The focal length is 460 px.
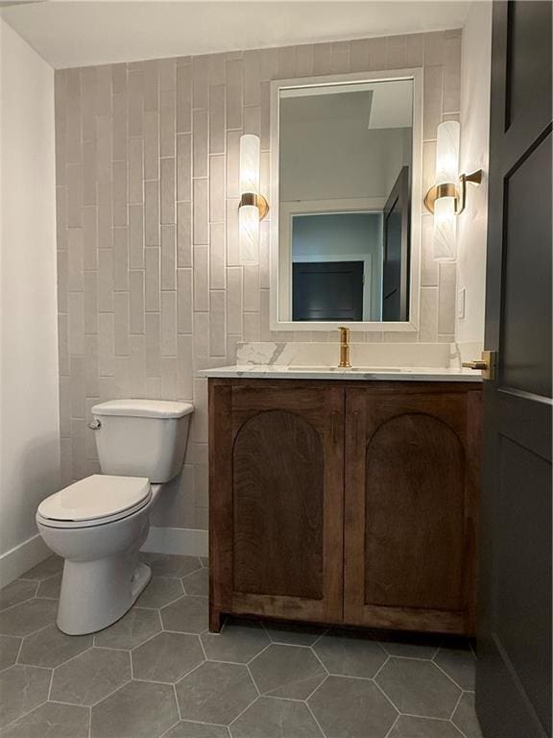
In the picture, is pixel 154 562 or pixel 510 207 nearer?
pixel 510 207

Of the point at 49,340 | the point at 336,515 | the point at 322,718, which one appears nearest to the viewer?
the point at 322,718

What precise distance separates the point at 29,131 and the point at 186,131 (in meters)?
0.69

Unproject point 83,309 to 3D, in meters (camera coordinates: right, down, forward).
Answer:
(-0.94, -0.29, 2.22)

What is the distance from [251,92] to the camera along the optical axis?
204 centimetres

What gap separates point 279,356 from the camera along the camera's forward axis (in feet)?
6.72

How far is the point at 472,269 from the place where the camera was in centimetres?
169

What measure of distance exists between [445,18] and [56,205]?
1.89 m

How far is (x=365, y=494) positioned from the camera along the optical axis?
4.81 feet

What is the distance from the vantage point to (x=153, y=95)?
6.91 feet

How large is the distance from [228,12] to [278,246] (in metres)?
0.92

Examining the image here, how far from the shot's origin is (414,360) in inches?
77.1

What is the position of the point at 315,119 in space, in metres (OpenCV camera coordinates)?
(0.17, -1.10, 2.01)

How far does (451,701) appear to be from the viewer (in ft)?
4.23

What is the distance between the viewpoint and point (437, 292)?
6.42 ft

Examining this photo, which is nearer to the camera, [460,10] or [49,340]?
[460,10]

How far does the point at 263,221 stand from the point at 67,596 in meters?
1.66

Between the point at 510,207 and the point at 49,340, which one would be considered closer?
the point at 510,207

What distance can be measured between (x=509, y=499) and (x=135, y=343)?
1712 mm

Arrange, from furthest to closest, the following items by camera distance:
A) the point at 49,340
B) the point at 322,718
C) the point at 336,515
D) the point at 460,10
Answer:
the point at 49,340
the point at 460,10
the point at 336,515
the point at 322,718

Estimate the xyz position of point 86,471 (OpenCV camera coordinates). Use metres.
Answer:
(-0.94, 0.51, 2.26)

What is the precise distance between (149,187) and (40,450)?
1330 millimetres

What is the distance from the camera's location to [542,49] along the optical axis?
2.75ft
